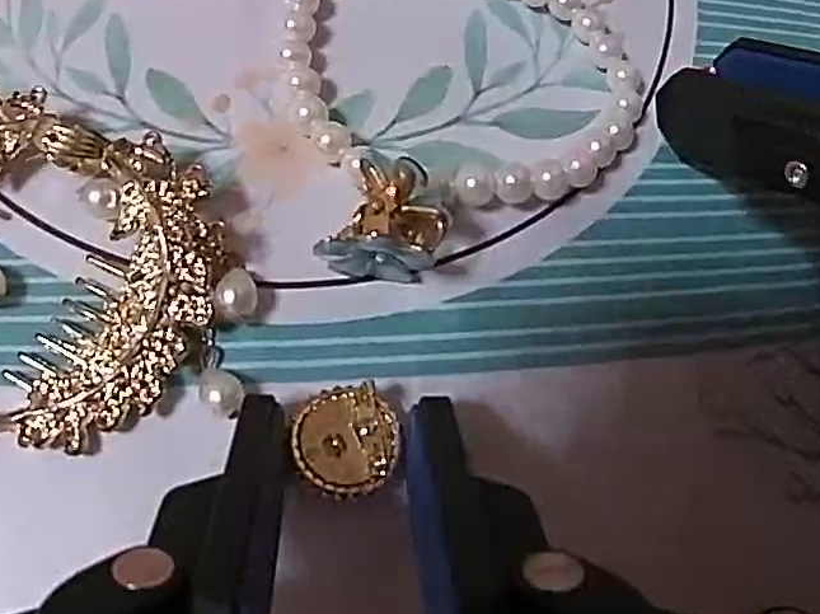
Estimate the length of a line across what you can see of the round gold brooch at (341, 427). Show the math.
True size ≈ 1.9 cm
Edge pixels: (329, 391), (364, 494)
Size in the image = √((364 - 329)² + (494 - 391)²) = 109 px
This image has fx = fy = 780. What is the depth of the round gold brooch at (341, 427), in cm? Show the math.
Depth = focal length · true size / size in the image = 780 · 1.9 / 109 = 13.6 cm
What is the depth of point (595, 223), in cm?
14.9
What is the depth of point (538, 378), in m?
0.14
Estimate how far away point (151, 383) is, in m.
0.13
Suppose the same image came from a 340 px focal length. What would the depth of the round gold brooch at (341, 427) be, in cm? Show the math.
Depth = focal length · true size / size in the image = 340 · 1.9 / 109 = 5.9 cm
